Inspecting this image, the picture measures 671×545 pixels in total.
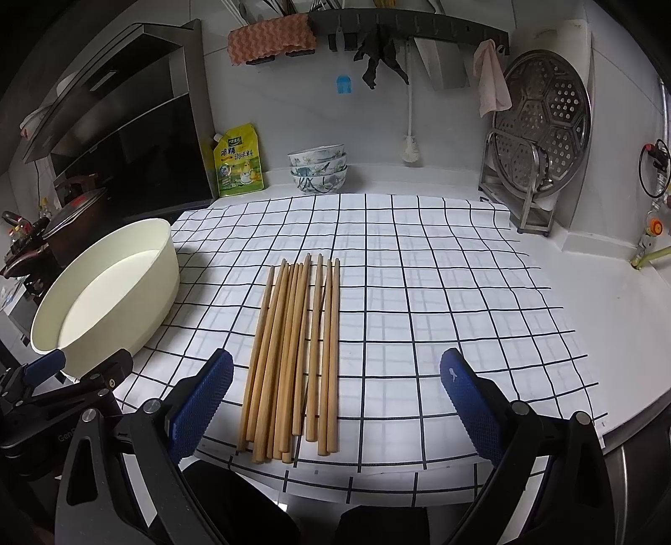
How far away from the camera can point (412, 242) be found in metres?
0.369

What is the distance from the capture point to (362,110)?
0.479 m

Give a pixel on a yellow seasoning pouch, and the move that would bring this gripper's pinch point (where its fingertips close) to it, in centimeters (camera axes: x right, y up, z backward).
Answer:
[237, 167], offset (-25.0, 33.3, -43.4)

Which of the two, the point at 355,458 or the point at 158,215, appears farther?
the point at 158,215

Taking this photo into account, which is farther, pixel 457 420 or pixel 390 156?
pixel 390 156

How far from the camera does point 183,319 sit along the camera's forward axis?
27.7 cm

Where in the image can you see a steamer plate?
(541, 138)

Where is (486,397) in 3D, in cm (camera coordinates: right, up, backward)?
(5.0, -3.7, -7.0)

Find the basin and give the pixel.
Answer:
(105, 289)

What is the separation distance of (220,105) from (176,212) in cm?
30.9

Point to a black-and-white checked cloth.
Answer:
(440, 294)

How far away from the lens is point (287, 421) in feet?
0.591

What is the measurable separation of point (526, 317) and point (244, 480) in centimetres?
32.9

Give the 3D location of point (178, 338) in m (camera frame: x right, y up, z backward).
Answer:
(-0.184, -0.061, -0.254)

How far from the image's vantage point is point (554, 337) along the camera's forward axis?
21.4 centimetres

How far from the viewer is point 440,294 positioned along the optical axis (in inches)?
11.16

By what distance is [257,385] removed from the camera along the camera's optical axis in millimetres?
207

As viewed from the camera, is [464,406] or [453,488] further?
[453,488]

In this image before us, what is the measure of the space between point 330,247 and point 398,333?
0.173 meters

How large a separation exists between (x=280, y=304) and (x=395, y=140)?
1.548 ft

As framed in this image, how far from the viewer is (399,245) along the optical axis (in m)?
0.363
